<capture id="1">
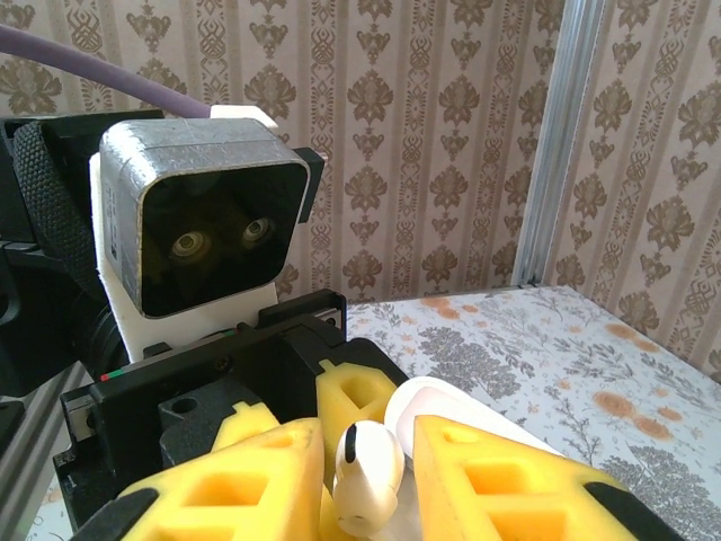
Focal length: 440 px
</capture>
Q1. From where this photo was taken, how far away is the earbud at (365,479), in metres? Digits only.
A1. 0.086

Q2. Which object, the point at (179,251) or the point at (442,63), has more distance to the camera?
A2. point at (442,63)

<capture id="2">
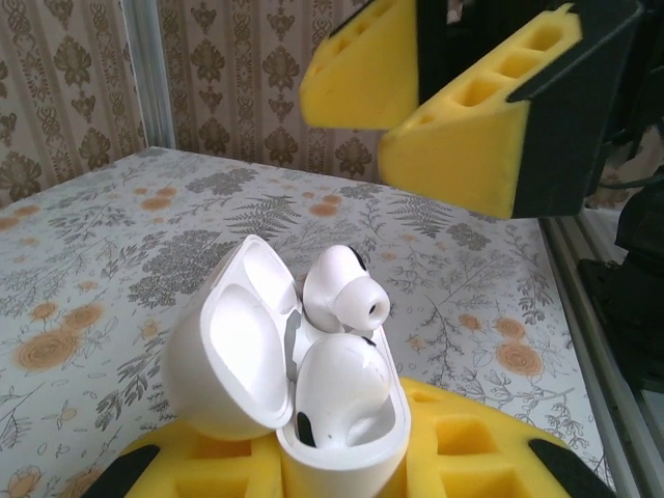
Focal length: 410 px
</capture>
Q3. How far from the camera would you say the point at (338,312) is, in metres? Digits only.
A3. 0.089

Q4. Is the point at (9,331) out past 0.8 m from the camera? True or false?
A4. False

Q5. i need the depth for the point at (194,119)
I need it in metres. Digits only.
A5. 0.791

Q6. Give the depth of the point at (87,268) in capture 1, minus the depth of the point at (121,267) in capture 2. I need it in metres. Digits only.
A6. -0.280

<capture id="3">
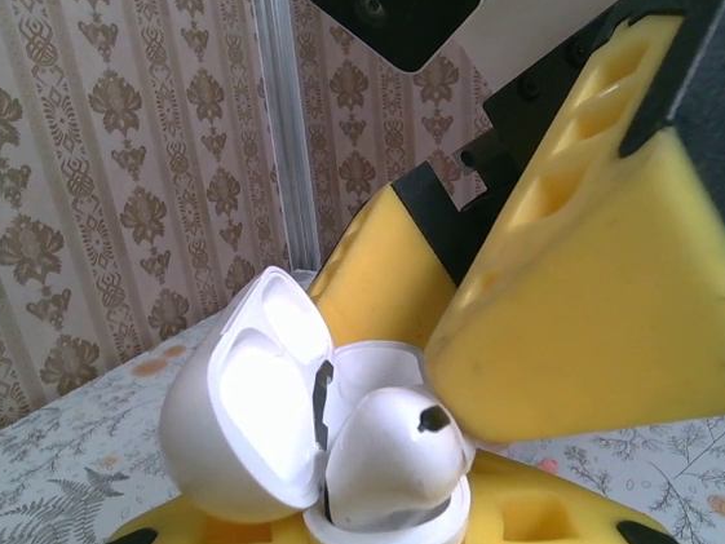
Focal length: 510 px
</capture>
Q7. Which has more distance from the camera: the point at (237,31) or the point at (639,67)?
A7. point at (237,31)

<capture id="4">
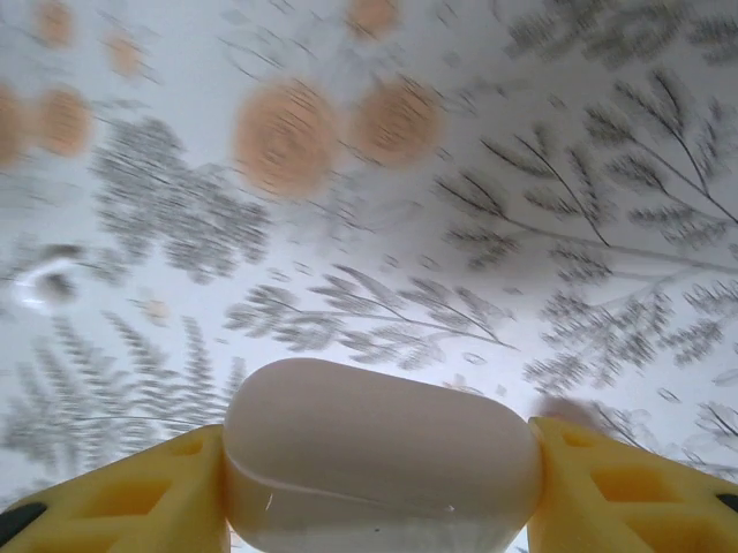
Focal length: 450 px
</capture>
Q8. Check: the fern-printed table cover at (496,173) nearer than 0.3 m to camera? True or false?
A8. True

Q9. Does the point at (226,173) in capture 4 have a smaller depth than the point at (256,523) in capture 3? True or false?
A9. False

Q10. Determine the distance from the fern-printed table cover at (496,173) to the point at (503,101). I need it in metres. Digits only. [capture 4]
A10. 0.022

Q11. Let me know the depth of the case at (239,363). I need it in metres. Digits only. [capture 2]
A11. 0.059

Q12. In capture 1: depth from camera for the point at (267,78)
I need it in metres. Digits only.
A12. 0.585

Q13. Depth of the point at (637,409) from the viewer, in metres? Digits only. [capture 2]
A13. 0.319

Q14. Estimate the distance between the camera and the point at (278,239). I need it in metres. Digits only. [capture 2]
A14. 0.509

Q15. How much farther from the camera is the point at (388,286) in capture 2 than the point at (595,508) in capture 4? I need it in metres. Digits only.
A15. 0.377

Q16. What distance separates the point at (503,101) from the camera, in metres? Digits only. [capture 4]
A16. 0.143

